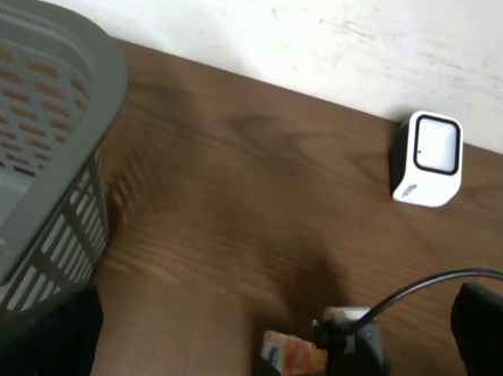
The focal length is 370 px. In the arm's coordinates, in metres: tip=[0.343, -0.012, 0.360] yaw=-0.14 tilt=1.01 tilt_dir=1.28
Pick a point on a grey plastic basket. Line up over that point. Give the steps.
Grey plastic basket: at (16, 74)
Where the gripper would land: (193, 369)
Error right in the image ≈ -0.183 m
Error up in the image ≈ 0.210 m
Image right, in the arm's axes = (cos(yaw), sin(yaw)) = (cos(-0.14), sin(-0.14)) = (0.990, -0.140)
Image up, in the arm's axes = (-sin(yaw), cos(yaw)) = (0.140, 0.990)
Move = error right * image right + error up * image up = -0.183 * (0.990, -0.140) + 0.210 * (0.140, 0.990) = (-0.152, 0.234) m
New position = tip + move = (0.343, -0.012) + (-0.152, 0.234) = (0.191, 0.222) m
Distance to move = sqrt((-0.152)^2 + 0.234^2) = 0.279 m
Lined up to begin with (within 0.02 m)? 0.279 >= 0.02, so no
